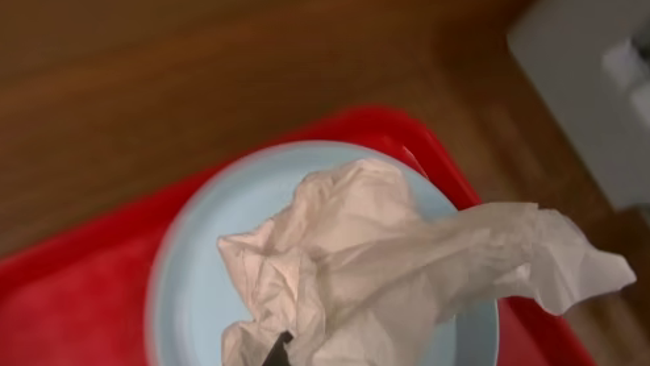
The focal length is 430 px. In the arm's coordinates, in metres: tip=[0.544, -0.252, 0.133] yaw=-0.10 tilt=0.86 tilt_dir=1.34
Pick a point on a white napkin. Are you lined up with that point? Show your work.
White napkin: at (354, 273)
Going straight down, the gripper lands at: (279, 355)
Error right in the picture ≈ 0.008 m
Error up in the picture ≈ 0.014 m
Picture right, in the arm's axes = (cos(yaw), sin(yaw)) = (cos(-0.10), sin(-0.10)) = (0.995, -0.100)
Picture up, in the arm's axes = (-sin(yaw), cos(yaw)) = (0.100, 0.995)
Move = error right · picture right + error up · picture up = 0.008 · (0.995, -0.100) + 0.014 · (0.100, 0.995) = (0.009, 0.013) m
New position = tip + move = (0.544, -0.252) + (0.009, 0.013) = (0.553, -0.239) m
Length of the move = √(0.009² + 0.013²) = 0.016 m
Lined up (within 0.02 m)? 0.016 < 0.02, so yes
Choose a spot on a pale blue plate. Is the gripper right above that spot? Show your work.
Pale blue plate: at (196, 306)
Going straight down, the gripper lands at: (279, 355)
Error right in the picture ≈ -0.041 m
Error up in the picture ≈ 0.021 m
Picture right, in the arm's axes = (cos(yaw), sin(yaw)) = (cos(-0.10), sin(-0.10)) = (0.995, -0.100)
Picture up, in the arm's axes = (-sin(yaw), cos(yaw)) = (0.100, 0.995)
Move = error right · picture right + error up · picture up = -0.041 · (0.995, -0.100) + 0.021 · (0.100, 0.995) = (-0.039, 0.025) m
New position = tip + move = (0.544, -0.252) + (-0.039, 0.025) = (0.505, -0.227) m
Length of the move = √((-0.039)² + 0.025²) = 0.046 m
Lined up (within 0.02 m)? 0.046 ≥ 0.02, so no
